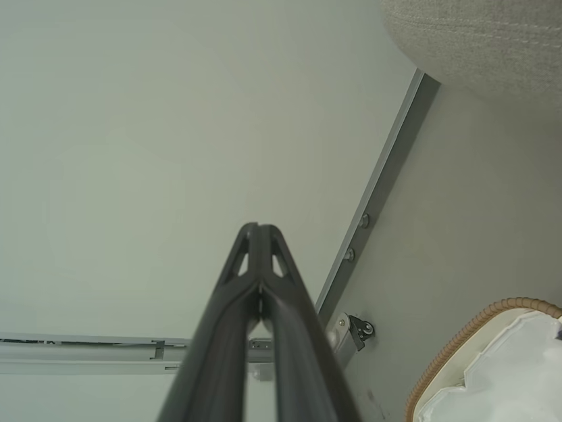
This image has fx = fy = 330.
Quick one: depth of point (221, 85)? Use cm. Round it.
57cm.
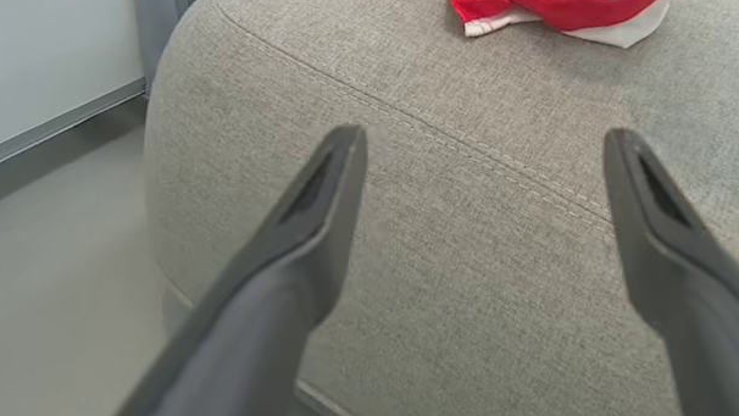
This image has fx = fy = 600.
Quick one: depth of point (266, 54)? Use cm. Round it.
32cm.
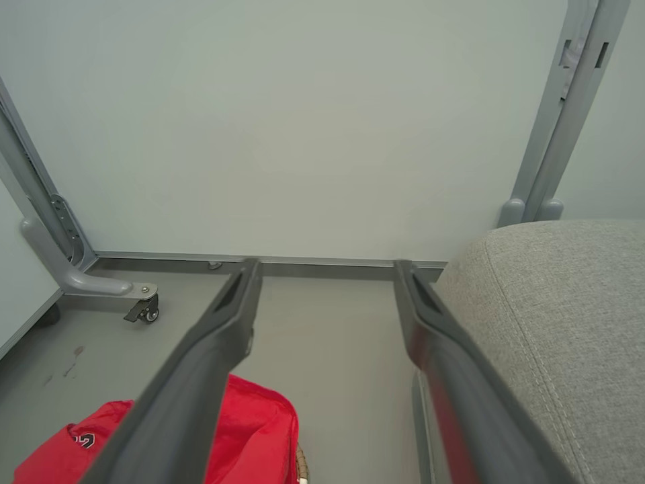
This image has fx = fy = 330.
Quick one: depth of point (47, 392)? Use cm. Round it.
58cm.
